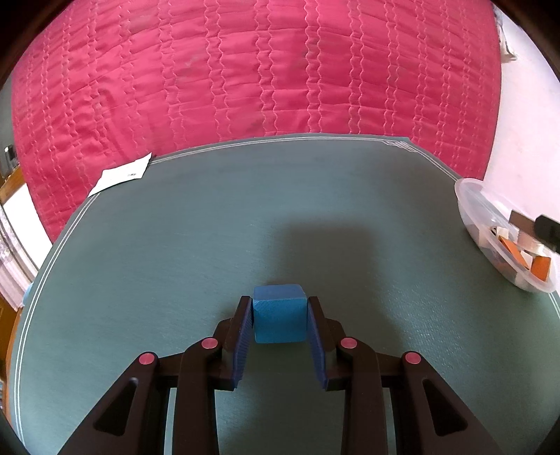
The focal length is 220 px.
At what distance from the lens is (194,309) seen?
5.79 inches

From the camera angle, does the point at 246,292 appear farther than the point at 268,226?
No

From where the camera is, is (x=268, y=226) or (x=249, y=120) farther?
(x=249, y=120)

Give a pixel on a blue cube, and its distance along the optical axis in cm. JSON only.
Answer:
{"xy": [278, 313], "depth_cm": 11.5}

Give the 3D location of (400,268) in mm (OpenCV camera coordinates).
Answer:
(104, 20, 167)

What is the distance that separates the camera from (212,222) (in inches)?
8.62

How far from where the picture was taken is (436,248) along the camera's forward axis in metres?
0.18

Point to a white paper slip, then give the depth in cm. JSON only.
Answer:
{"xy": [120, 173], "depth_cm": 34.5}

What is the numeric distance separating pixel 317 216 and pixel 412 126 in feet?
1.56

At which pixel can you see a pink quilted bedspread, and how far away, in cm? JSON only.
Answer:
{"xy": [263, 70], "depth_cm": 33.0}

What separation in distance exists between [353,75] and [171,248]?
489mm

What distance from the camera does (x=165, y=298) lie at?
15.3cm

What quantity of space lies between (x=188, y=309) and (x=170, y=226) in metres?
0.11

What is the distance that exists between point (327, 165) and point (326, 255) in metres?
0.19

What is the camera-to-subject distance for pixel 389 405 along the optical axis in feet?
0.29

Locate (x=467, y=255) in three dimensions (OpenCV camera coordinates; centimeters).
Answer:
(20.4, 1.1, 17.2)

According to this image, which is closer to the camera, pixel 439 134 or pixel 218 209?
pixel 218 209

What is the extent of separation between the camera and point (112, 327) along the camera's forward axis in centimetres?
13.0

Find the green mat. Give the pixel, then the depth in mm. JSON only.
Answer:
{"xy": [174, 245], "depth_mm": 197}

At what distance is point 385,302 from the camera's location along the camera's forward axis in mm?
146

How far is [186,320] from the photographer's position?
0.14m
